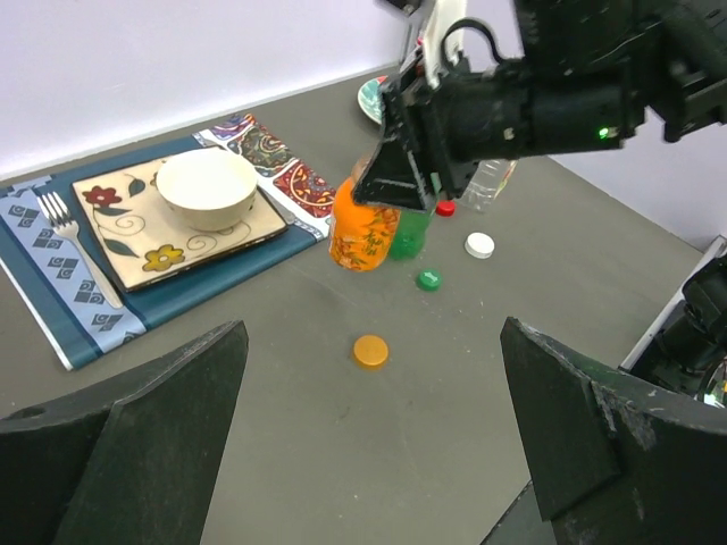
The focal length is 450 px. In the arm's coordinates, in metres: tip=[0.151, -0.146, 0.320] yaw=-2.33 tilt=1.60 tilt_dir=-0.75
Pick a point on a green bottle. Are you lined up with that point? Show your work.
Green bottle: at (410, 237)
Going straight down, the gripper lands at: (323, 534)
Gap right in the image ≈ 0.081 m
Gap up in the image ≈ 0.328 m
Image right, in the arm's axes = (cos(yaw), sin(yaw)) = (cos(-2.33), sin(-2.33)) = (-0.688, -0.725)
Image up, in the arm's axes = (-sin(yaw), cos(yaw)) = (0.725, -0.688)
Move = gap right · image right + gap up · image up = 0.081 · (-0.688, -0.725) + 0.328 · (0.725, -0.688) = (0.182, -0.284) m
New position = tip + move = (0.151, -0.146) + (0.182, -0.284) = (0.333, -0.430) m
Distance to move = √(0.182² + (-0.284)²) = 0.337 m
Lined up (within 0.02 m)? 0.337 ≥ 0.02, so no
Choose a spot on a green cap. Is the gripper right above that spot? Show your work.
Green cap: at (429, 278)
Going straight down, the gripper lands at: (323, 534)
Gap right in the image ≈ 0.111 m
Gap up in the image ≈ 0.291 m
Image right, in the arm's axes = (cos(yaw), sin(yaw)) = (cos(-2.33), sin(-2.33)) = (-0.688, -0.725)
Image up, in the arm's axes = (-sin(yaw), cos(yaw)) = (0.725, -0.688)
Move = gap right · image right + gap up · image up = 0.111 · (-0.688, -0.725) + 0.291 · (0.725, -0.688) = (0.135, -0.281) m
New position = tip + move = (0.151, -0.146) + (0.135, -0.281) = (0.286, -0.427) m
Distance to move = √(0.135² + (-0.281)²) = 0.312 m
Lined up (within 0.02 m)? 0.312 ≥ 0.02, so no
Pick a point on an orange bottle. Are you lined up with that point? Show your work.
Orange bottle: at (361, 229)
Going straight down, the gripper lands at: (323, 534)
Gap right in the image ≈ 0.008 m
Gap up in the image ≈ 0.209 m
Image right, in the arm's axes = (cos(yaw), sin(yaw)) = (cos(-2.33), sin(-2.33)) = (-0.688, -0.725)
Image up, in the arm's axes = (-sin(yaw), cos(yaw)) = (0.725, -0.688)
Move = gap right · image right + gap up · image up = 0.008 · (-0.688, -0.725) + 0.209 · (0.725, -0.688) = (0.146, -0.150) m
New position = tip + move = (0.151, -0.146) + (0.146, -0.150) = (0.297, -0.296) m
Distance to move = √(0.146² + (-0.150)²) = 0.209 m
Lined up (within 0.02 m)? 0.209 ≥ 0.02, so no
